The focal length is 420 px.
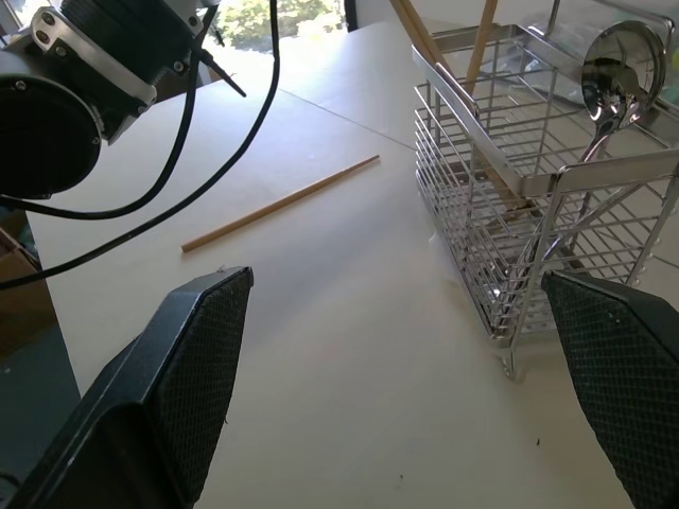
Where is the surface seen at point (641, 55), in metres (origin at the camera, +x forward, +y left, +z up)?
(0.201, -0.150, 0.097)

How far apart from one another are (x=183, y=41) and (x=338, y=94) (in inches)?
17.20

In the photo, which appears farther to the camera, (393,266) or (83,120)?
(393,266)

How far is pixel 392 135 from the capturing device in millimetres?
515

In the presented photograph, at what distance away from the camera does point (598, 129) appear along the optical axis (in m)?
0.218

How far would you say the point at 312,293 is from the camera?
33.5 cm

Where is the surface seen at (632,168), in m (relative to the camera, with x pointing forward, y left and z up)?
(0.180, -0.131, 0.038)

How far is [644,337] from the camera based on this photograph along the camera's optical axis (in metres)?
0.067

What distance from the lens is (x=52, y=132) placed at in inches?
8.10

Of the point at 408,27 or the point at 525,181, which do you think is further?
the point at 408,27

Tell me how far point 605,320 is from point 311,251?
306 millimetres

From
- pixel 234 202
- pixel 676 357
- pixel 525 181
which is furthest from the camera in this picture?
pixel 234 202

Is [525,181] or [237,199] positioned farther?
[237,199]

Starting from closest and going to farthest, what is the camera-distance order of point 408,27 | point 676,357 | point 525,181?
point 676,357, point 525,181, point 408,27

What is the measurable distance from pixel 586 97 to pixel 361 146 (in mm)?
306

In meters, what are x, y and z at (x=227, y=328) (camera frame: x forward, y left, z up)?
(0.085, 0.021, -0.015)

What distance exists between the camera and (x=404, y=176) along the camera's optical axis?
0.445 meters

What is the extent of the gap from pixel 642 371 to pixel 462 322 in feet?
0.753

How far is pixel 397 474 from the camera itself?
223mm

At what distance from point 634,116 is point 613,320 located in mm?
184

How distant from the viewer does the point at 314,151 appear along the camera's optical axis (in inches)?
20.12

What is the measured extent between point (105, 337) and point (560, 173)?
1.110 ft

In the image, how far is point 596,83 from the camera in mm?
215
